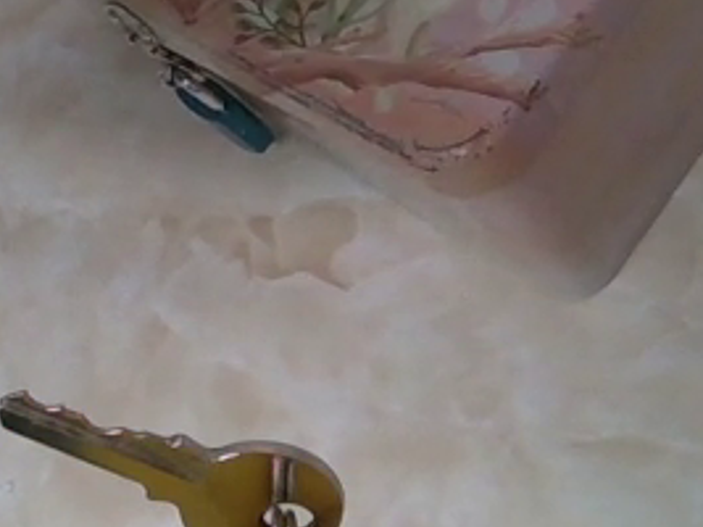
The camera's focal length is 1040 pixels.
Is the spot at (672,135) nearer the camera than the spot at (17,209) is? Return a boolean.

True

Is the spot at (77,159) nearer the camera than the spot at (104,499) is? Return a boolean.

False

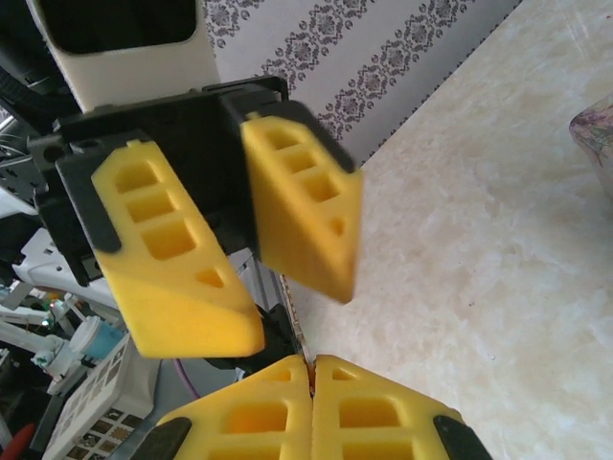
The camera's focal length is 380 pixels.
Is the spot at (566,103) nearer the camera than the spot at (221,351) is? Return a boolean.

False

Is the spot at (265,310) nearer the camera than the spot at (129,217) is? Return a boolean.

False

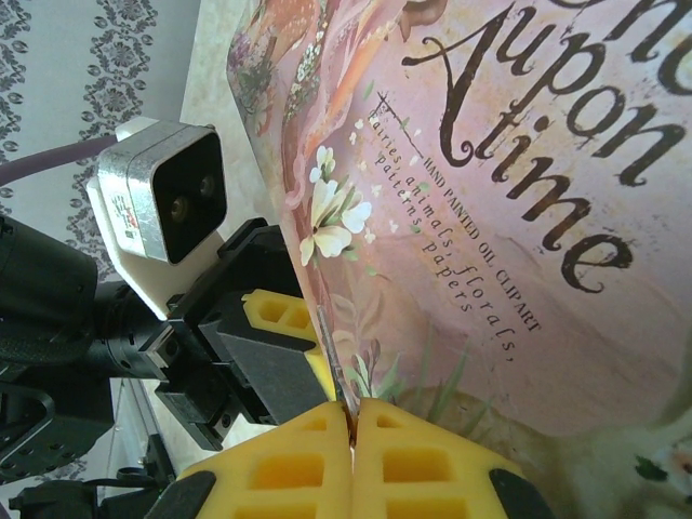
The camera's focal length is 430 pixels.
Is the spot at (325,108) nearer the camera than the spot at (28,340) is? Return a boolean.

True

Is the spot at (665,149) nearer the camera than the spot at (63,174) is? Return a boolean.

True

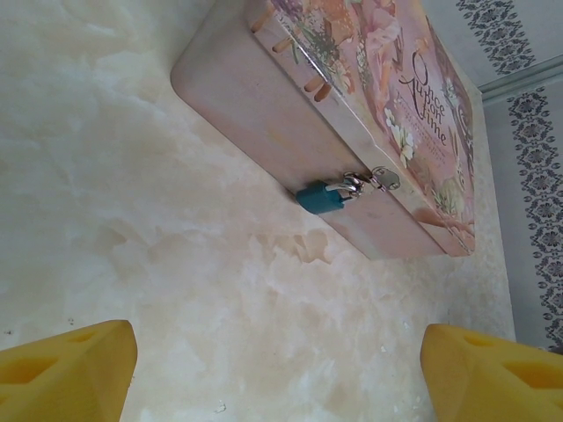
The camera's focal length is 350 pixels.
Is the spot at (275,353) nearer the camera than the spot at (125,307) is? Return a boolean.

False

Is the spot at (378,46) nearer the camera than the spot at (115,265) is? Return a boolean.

False

